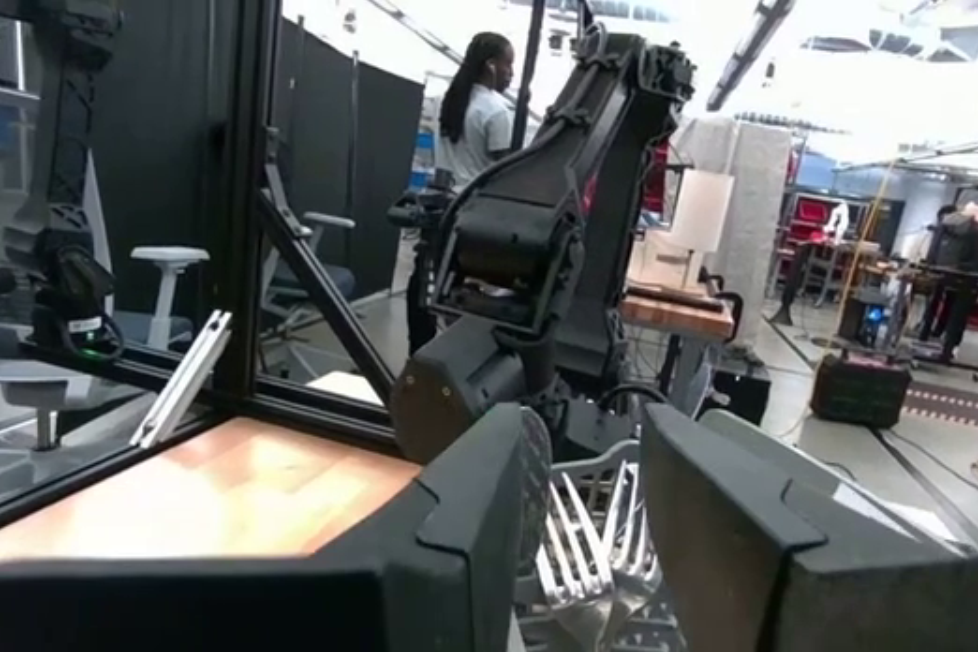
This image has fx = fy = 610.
wrist-cam fingertip alignment to the silver fork near (x=585, y=624) ... Right 1 cm, down 13 cm.
the silver fork near (x=585, y=624) forward distance from tips along the gripper's pointing direction ... 8 cm.
